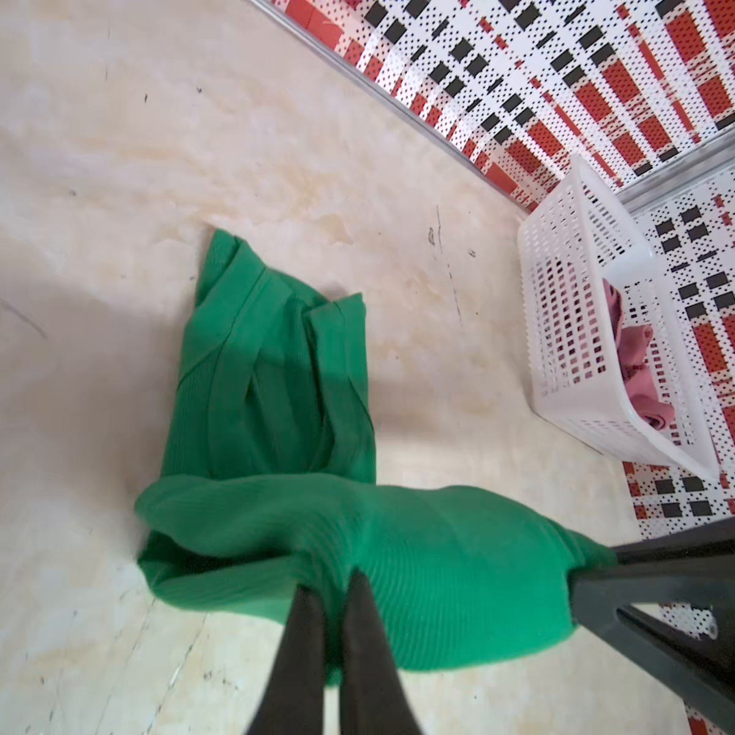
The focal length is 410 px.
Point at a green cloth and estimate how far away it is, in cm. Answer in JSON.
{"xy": [264, 424], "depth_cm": 25.4}
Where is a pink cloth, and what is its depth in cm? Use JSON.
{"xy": [631, 338], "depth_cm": 54.2}
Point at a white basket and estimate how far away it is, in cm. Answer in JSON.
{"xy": [582, 243], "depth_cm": 46.9}
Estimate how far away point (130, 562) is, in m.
0.201
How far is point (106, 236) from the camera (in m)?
0.240
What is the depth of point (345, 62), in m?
0.493
